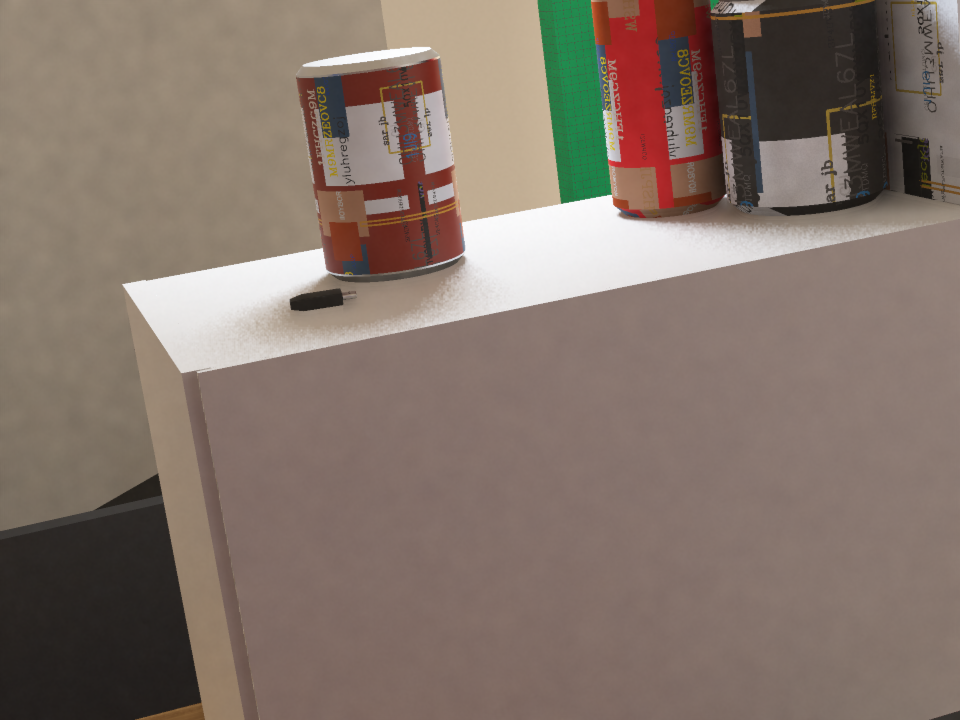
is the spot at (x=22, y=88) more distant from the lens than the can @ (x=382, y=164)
yep
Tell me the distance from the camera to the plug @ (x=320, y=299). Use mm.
774 mm
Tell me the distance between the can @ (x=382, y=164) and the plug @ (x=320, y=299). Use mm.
78 mm
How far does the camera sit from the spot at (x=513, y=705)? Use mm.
764 mm
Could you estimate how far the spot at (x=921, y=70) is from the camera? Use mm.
826 mm
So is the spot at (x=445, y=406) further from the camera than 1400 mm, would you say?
nope
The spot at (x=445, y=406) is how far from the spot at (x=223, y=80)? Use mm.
4531 mm
